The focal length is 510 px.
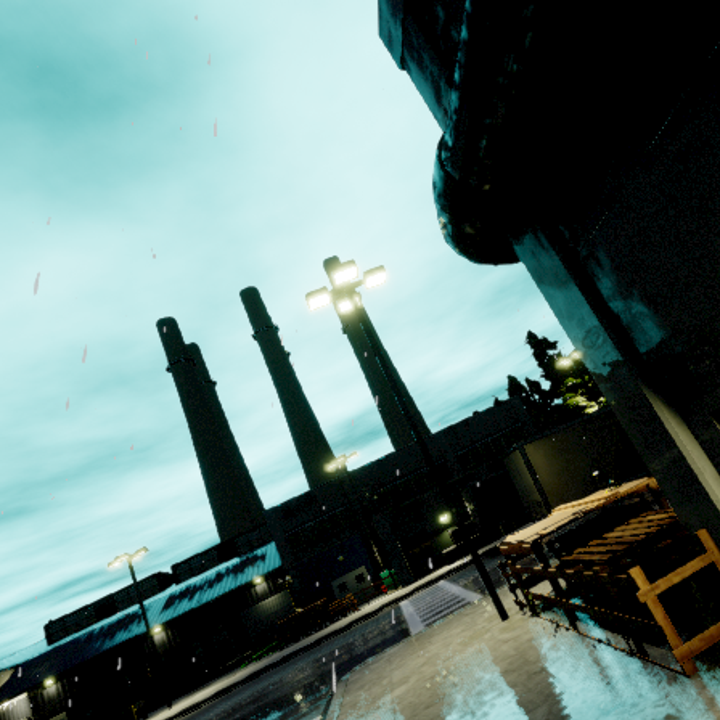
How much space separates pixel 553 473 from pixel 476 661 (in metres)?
9.37

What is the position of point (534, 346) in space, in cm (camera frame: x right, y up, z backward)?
(1561, 115, -4381)

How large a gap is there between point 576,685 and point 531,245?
6.09 m

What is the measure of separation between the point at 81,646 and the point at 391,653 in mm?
42083

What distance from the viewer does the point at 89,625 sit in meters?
51.9

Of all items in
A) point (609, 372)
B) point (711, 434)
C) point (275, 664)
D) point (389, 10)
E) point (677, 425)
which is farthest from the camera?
point (275, 664)

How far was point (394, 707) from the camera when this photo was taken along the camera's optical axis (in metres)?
9.76

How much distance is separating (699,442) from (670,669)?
2660 mm

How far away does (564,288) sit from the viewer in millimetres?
6816

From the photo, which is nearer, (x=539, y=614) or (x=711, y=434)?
(x=711, y=434)

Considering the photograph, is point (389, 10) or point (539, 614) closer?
point (389, 10)

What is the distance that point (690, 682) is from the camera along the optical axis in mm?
5148

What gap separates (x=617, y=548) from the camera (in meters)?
7.32

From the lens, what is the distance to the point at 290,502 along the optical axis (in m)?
44.9

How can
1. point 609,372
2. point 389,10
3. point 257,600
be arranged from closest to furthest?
point 609,372
point 389,10
point 257,600

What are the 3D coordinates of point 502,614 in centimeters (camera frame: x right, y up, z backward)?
(347, -612, -1193)

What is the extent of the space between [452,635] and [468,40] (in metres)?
13.3

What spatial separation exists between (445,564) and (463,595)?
15.2 m

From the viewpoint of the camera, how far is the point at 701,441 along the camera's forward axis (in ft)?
18.4

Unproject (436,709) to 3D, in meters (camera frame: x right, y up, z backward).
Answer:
(1.33, -5.87, -8.46)

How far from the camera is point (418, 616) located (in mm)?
21243

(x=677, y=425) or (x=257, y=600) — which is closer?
(x=677, y=425)

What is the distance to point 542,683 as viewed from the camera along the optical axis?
7179 millimetres
